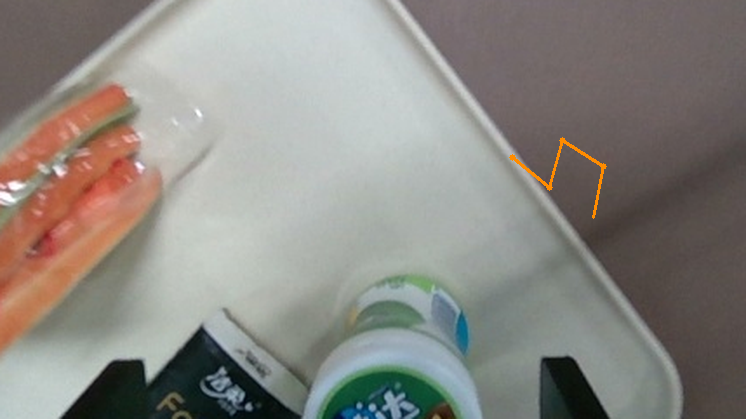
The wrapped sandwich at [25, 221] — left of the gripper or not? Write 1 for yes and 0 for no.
1
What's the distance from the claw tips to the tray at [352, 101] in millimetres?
136
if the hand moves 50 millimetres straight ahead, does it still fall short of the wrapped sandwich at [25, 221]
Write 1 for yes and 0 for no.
1
